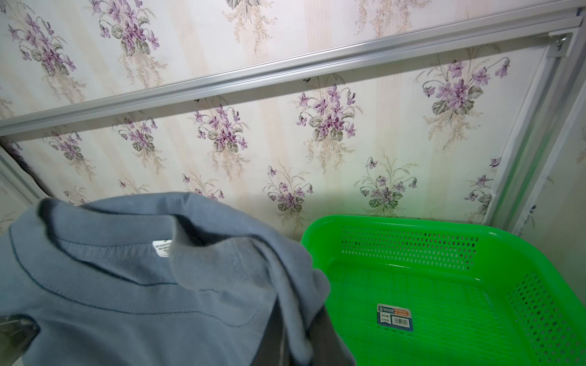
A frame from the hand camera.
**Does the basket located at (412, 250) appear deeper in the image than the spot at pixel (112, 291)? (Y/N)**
Y

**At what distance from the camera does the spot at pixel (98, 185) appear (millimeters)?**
Close to 594 millimeters.

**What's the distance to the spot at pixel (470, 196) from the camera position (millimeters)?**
That's 426 millimeters.

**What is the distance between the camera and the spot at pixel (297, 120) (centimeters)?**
It's roughly 40.9 centimeters from the lens.

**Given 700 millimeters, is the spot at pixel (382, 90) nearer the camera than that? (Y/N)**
Y

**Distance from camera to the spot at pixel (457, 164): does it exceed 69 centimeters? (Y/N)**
N

